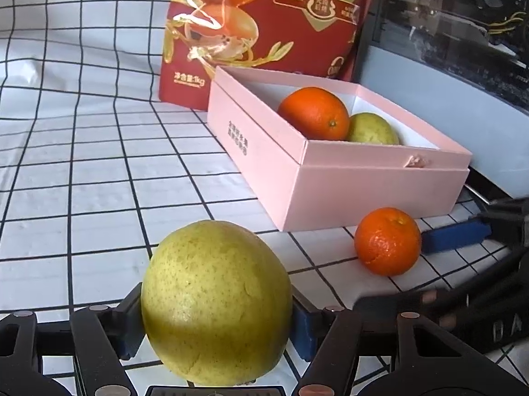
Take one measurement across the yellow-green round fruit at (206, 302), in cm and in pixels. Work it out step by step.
Actual span ≈ 5.2 cm
Edge pixels: (140, 298), (291, 308)
Apparent span = √((291 − 140)² + (308 − 298)²) = 151 px
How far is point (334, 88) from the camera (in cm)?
39.0
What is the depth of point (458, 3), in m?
0.283
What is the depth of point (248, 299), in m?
0.106
